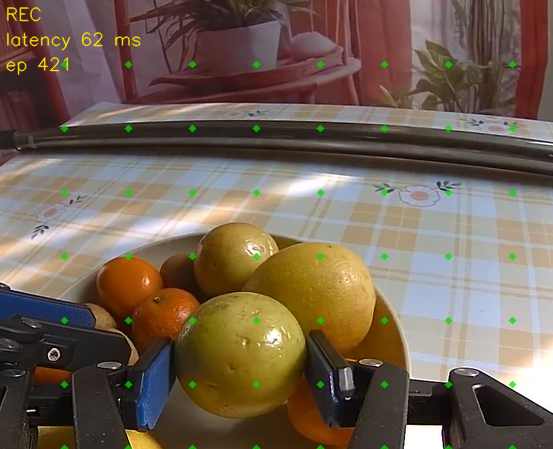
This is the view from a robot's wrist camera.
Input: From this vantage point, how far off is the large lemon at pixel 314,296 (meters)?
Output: approx. 0.181 m
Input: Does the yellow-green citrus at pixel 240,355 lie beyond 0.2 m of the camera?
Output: no
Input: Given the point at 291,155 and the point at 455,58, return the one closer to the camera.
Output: the point at 291,155
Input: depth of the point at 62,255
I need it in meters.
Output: approx. 0.315 m
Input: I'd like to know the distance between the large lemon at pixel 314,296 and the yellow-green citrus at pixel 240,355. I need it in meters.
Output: approx. 0.067 m
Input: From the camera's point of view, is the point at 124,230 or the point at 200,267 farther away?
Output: the point at 124,230
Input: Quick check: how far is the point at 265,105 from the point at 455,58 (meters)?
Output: approx. 0.504 m
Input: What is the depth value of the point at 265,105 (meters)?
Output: approx. 0.529 m
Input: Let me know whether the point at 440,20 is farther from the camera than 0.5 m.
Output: yes
